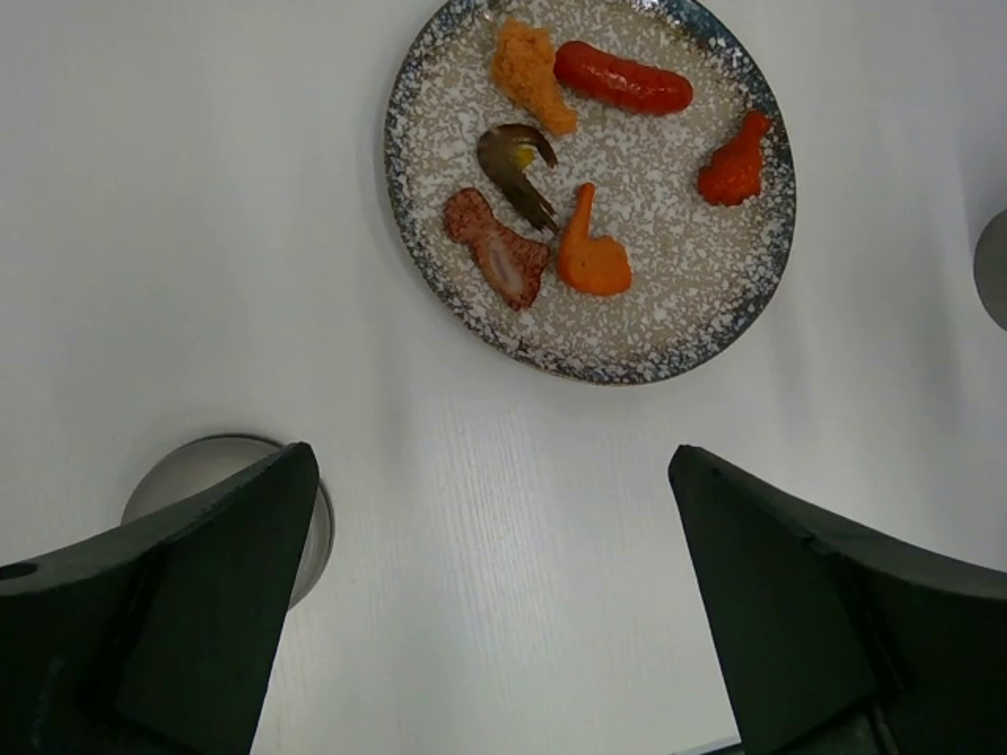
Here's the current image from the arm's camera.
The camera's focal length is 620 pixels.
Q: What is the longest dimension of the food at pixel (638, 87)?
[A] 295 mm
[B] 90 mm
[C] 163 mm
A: [B]
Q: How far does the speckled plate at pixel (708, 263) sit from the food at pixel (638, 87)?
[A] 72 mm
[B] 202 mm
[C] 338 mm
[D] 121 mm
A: [D]
